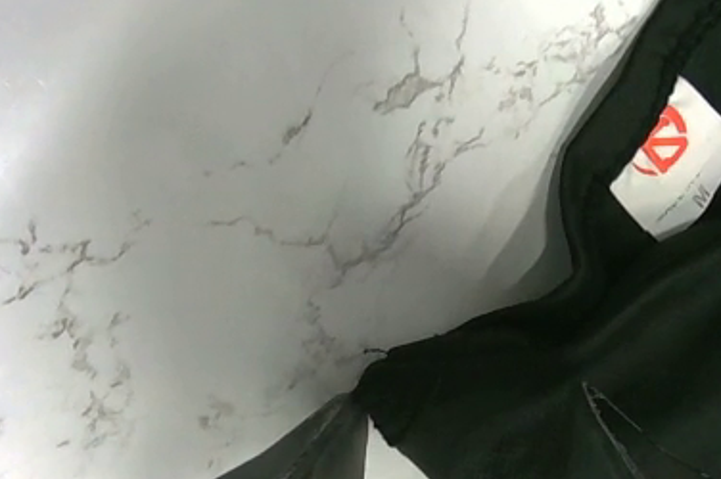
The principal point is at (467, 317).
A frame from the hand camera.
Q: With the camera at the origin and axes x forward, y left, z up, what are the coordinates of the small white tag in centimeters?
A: (16.3, -4.5, 3.2)
